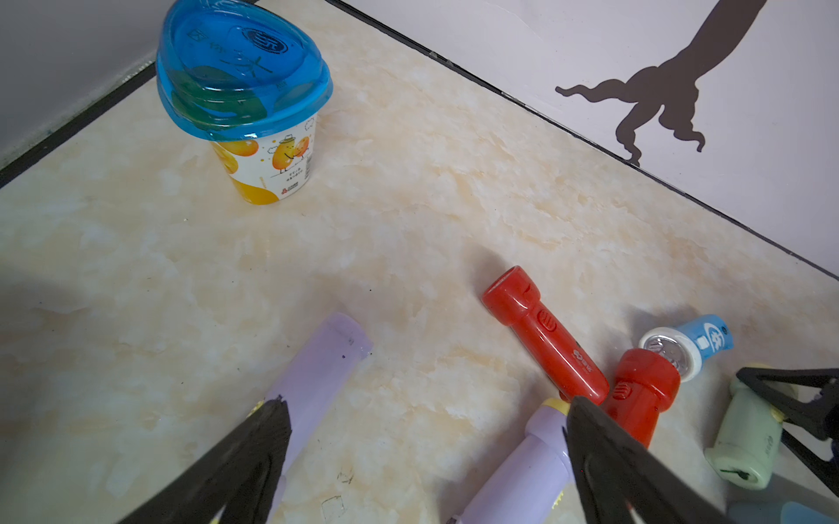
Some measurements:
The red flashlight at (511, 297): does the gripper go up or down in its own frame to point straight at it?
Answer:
Go down.
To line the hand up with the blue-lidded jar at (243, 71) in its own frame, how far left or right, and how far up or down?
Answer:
Shift 10.5 cm left and 9.9 cm up.
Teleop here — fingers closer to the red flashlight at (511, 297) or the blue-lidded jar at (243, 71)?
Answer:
The red flashlight is the nearer one.
